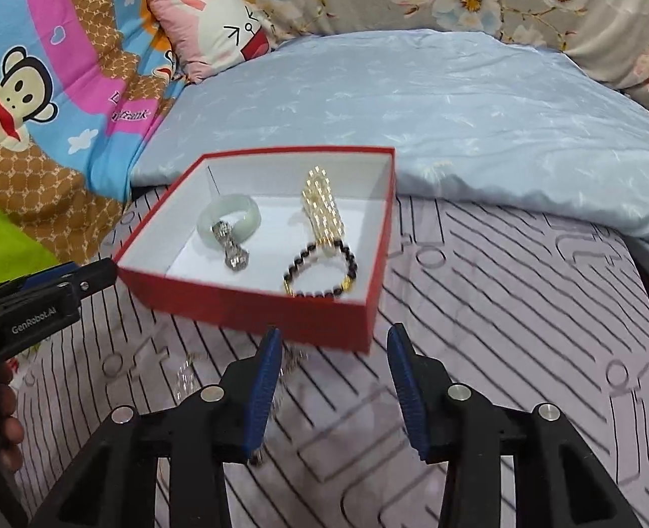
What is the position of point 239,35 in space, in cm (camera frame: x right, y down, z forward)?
(-26.4, -69.0, 73.5)

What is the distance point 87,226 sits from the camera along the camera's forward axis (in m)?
0.409

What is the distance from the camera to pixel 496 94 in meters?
0.443

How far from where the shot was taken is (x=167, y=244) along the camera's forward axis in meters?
0.304

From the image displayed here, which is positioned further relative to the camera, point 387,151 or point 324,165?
point 324,165

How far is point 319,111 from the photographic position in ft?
1.426

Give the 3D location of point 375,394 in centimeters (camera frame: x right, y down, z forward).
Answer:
(3.4, 8.8, 19.7)

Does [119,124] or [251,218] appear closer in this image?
[251,218]

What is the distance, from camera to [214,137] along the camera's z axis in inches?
16.76

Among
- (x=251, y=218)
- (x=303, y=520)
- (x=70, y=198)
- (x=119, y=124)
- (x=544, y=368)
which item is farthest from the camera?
(x=119, y=124)

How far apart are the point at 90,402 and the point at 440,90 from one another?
655mm

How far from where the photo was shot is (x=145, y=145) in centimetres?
46.6

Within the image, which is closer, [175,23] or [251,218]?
[251,218]

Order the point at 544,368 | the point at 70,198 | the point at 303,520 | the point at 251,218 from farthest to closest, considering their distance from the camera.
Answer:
1. the point at 70,198
2. the point at 251,218
3. the point at 544,368
4. the point at 303,520

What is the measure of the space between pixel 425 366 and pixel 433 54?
842 millimetres

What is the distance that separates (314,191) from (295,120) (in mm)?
181

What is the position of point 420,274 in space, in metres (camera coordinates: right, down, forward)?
(0.082, 0.009, 0.257)

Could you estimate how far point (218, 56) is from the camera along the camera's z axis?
2.353ft

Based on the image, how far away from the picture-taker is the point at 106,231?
1.356 feet

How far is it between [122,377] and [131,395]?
2.3cm

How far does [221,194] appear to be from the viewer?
1.255ft

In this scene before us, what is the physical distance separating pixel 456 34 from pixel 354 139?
727 mm

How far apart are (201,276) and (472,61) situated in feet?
2.541
